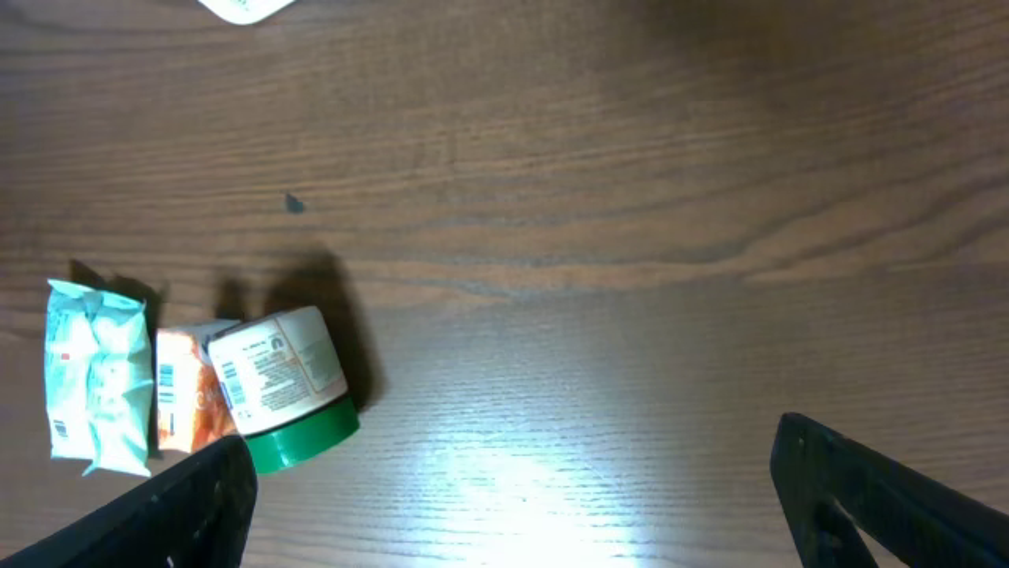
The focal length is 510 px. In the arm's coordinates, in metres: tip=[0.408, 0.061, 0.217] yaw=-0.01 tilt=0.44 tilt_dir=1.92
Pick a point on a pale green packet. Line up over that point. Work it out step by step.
Pale green packet: pixel (100, 376)
Going straight down, the gripper lands at: (560, 333)
Gap right in the image ≈ -0.310 m
Gap up in the image ≈ -0.035 m
Image right, in the arm's axes = (cos(yaw), sin(yaw)) = (cos(-0.01), sin(-0.01)) = (1.000, -0.010)
Image up, in the arm's axes = (-sin(yaw), cos(yaw)) = (0.010, 1.000)
Move = gap right * image right + gap up * image up = -0.310 * (1.000, -0.010) + (-0.035) * (0.010, 1.000) = (-0.310, -0.032) m
Target = tip + move = (0.408, 0.061) + (-0.310, -0.032) = (0.098, 0.029) m
Length of the move = sqrt((-0.310)^2 + (-0.032)^2) = 0.312 m
Lined up before the move (within 0.02 m)? 0.312 >= 0.02, so no
